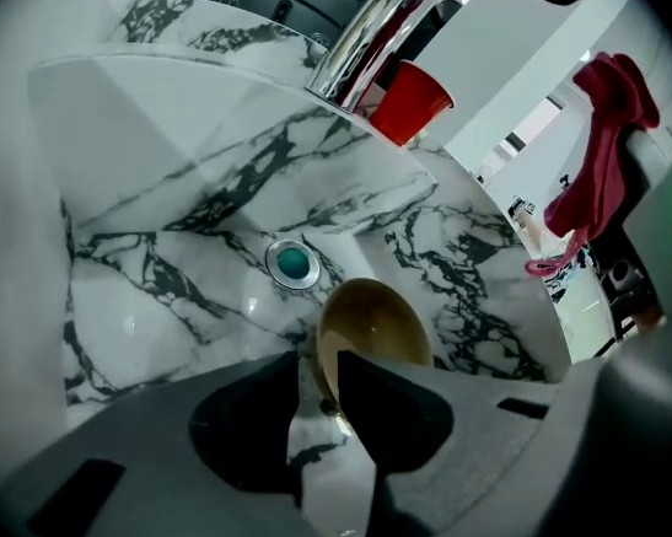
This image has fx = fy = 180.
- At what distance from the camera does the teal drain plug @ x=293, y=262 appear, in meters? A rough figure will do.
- It's roughly 0.19 meters from the lens.
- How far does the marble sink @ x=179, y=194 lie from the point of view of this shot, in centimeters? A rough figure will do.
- The camera is 10 centimeters from the marble sink @ x=179, y=194.
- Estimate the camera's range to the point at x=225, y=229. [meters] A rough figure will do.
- The camera is 0.15 meters from the point at x=225, y=229.
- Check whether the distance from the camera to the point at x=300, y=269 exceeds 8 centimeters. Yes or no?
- yes
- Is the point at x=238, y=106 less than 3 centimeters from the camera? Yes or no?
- no
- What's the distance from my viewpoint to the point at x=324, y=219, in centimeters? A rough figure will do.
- It's roughly 21 centimeters from the lens.
